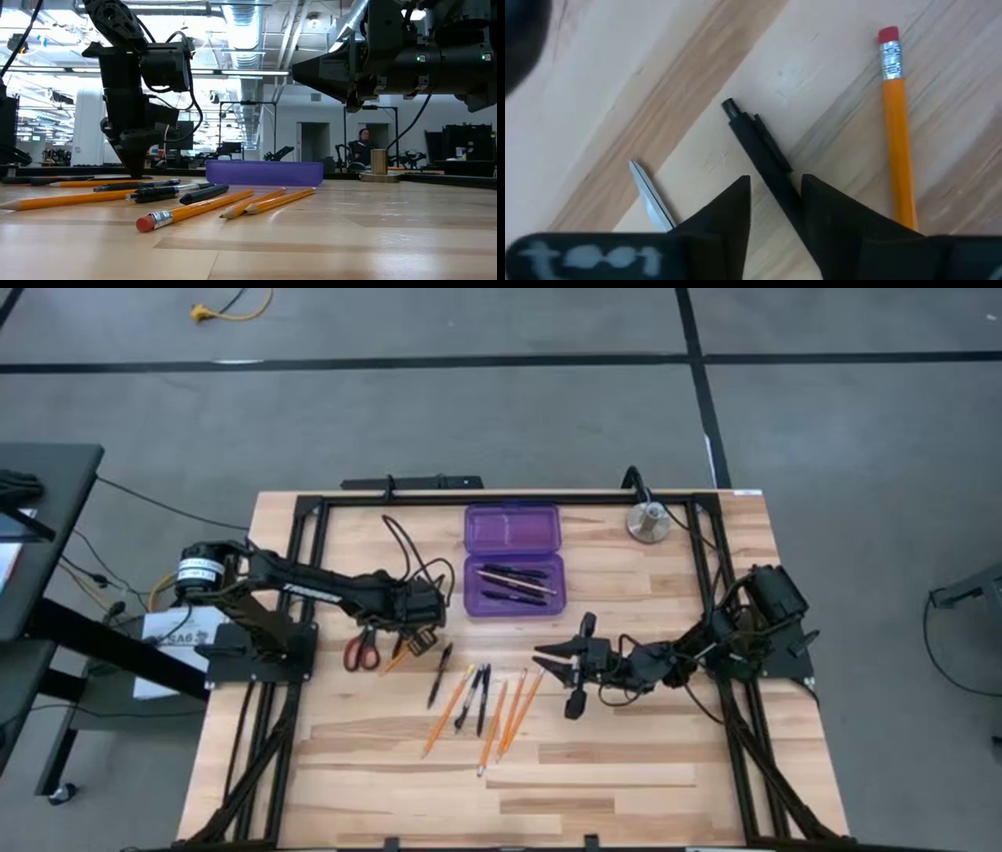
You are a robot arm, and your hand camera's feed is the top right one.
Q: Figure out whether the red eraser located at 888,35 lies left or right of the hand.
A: Right, no doubt.
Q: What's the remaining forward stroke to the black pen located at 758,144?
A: Around 6 mm to go.
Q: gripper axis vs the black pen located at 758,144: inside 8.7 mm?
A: No.
